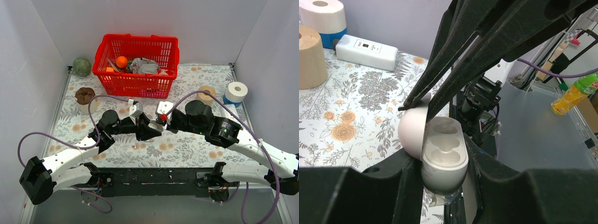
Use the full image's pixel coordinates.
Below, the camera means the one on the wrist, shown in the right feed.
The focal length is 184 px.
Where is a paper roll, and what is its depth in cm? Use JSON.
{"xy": [320, 16], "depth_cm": 47.6}
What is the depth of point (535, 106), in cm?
70.3
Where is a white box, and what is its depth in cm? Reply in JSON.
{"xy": [367, 49], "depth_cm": 52.9}
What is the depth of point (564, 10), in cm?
7.4
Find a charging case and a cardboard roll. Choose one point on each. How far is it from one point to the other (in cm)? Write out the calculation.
Charging case: at (444, 156), depth ≈ 9.1 cm
Cardboard roll: at (308, 56), depth ≈ 38.2 cm
Gap across the image ≈ 32.0 cm
Depth gap = 38.2 − 9.1 = 29.1 cm
Straight-line distance = √(gap across the image² + depth gap²) = √(32.0² + 29.1²) = 43.3 cm
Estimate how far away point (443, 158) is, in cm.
9.0
